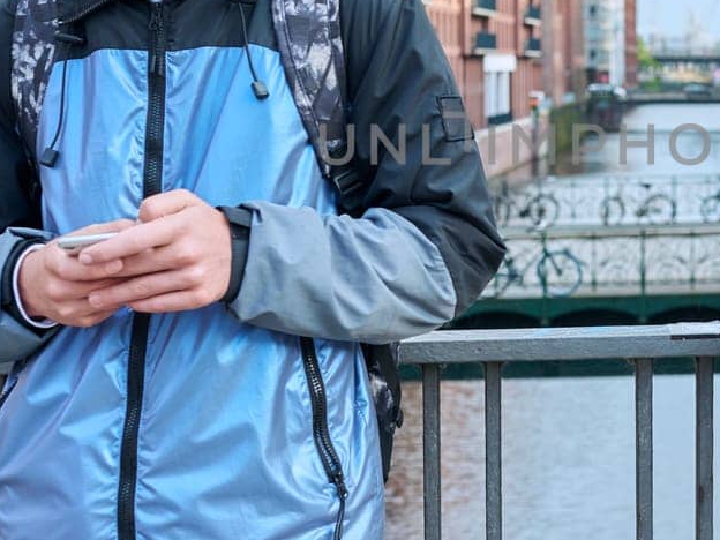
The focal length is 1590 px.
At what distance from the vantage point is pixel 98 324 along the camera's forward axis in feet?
6.39

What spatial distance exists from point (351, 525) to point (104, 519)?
0.93 feet

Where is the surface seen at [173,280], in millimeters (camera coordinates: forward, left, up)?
(1758, 198, -10)

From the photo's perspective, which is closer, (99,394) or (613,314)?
(99,394)

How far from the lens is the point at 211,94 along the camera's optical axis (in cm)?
190

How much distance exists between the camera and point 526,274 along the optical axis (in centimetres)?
2547

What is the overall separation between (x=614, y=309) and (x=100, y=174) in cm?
2236

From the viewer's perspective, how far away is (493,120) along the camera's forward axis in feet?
241

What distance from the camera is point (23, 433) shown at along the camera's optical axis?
197 centimetres

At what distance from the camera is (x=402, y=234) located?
187 cm

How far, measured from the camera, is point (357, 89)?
1.91m

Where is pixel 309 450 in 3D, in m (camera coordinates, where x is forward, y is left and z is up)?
(1.89, 0.06, -0.21)

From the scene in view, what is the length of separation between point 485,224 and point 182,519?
1.61ft

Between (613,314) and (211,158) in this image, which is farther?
(613,314)

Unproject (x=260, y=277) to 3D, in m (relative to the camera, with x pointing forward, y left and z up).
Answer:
(1.79, 0.11, -0.01)

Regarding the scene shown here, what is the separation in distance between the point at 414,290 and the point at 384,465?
27 centimetres

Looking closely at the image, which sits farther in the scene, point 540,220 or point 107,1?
point 540,220

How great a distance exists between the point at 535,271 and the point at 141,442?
23.9m

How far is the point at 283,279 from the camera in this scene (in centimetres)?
179

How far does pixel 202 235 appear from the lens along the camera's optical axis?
1748 mm

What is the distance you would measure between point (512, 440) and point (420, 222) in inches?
1106
